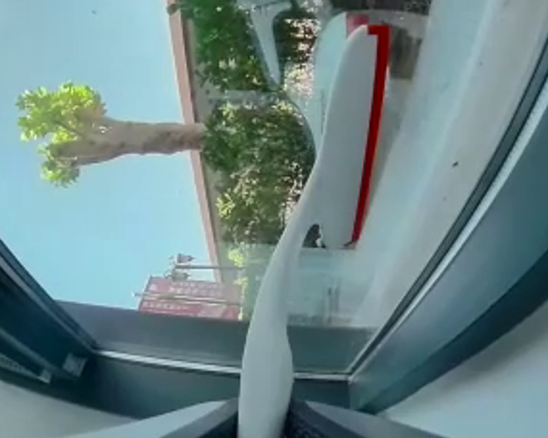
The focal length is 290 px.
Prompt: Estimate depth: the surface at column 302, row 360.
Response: 0.511m.

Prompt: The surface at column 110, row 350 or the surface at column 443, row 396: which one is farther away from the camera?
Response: The surface at column 110, row 350.

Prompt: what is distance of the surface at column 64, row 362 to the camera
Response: 0.481m.

